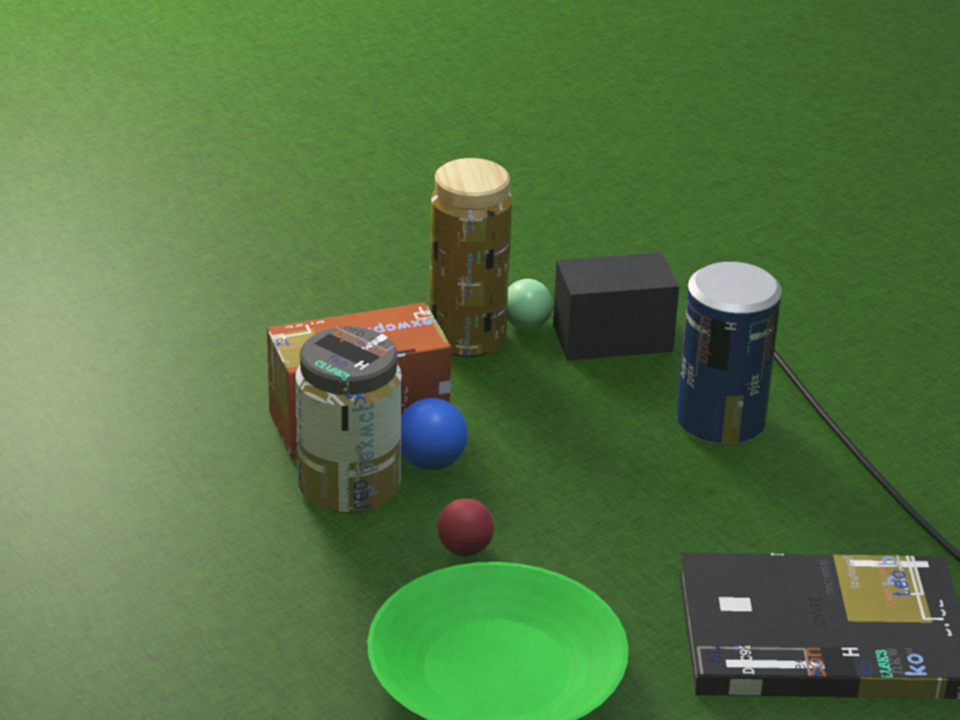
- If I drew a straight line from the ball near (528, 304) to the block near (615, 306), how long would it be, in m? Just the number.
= 0.07
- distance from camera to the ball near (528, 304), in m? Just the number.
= 1.72
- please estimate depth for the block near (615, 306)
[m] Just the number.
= 1.69
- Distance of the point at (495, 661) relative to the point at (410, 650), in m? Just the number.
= 0.05
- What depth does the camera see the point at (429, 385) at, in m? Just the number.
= 1.60
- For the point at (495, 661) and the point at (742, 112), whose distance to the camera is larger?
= point at (742, 112)
